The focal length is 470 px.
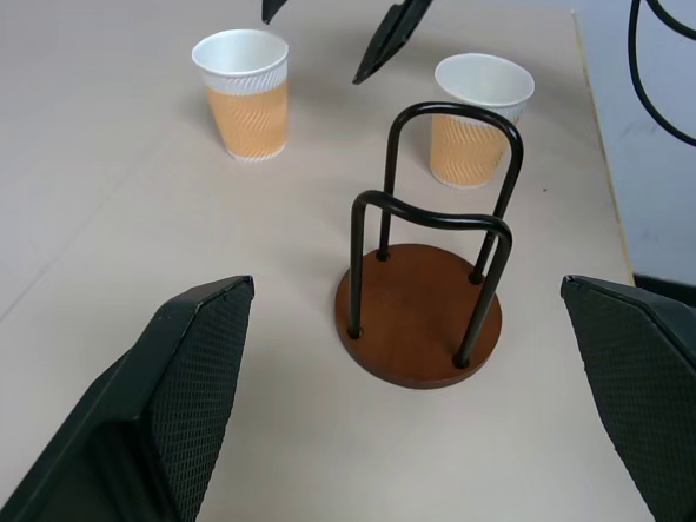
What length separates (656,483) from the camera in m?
0.07

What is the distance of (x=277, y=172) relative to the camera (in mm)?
387

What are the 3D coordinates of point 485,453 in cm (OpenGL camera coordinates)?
(7.2, -10.1, -24.1)

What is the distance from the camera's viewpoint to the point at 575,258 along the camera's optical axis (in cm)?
33.2

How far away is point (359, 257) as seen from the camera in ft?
0.74

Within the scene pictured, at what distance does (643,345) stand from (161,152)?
40.3 cm

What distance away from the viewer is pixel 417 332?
0.913 feet

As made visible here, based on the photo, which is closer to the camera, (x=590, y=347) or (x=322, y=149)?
(x=590, y=347)

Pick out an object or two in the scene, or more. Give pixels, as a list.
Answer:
- wire cup holder (421, 309)

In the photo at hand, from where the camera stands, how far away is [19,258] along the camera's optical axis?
12.71 inches

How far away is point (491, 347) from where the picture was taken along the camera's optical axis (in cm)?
27.3

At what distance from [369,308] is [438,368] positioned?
0.184ft

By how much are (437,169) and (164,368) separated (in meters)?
0.34

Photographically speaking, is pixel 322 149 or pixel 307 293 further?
pixel 322 149

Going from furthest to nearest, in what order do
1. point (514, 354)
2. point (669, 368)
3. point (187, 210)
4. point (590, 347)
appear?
point (187, 210)
point (514, 354)
point (590, 347)
point (669, 368)

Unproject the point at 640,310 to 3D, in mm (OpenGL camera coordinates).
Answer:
(48, -8, -75)

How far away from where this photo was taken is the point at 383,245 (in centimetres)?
30.9

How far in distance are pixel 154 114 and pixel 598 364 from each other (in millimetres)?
447
